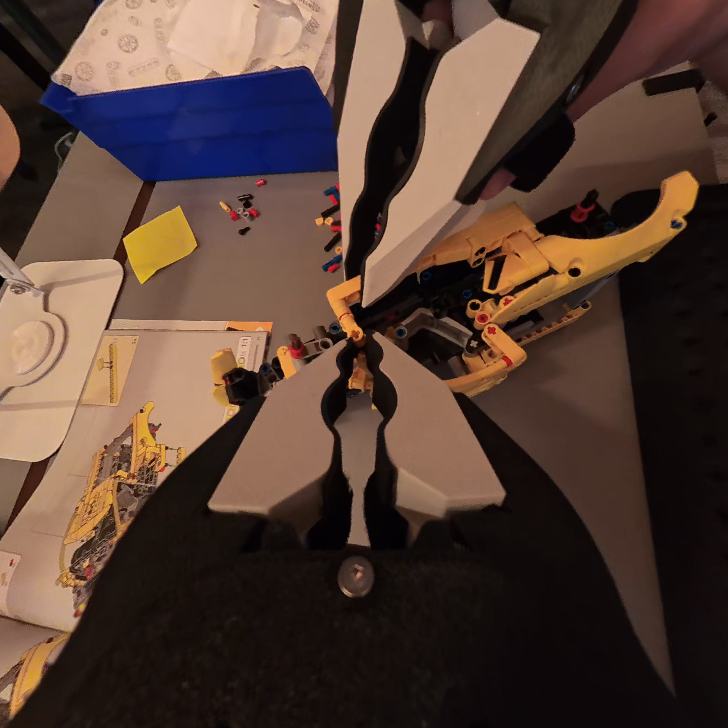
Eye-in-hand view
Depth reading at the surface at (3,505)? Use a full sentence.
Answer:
The surface at (3,505) sits 28.8 cm from the camera.
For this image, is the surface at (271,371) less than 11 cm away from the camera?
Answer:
No.
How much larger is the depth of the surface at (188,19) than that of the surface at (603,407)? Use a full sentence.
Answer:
The surface at (188,19) is farther from the camera than the surface at (603,407) by 6.0 cm.
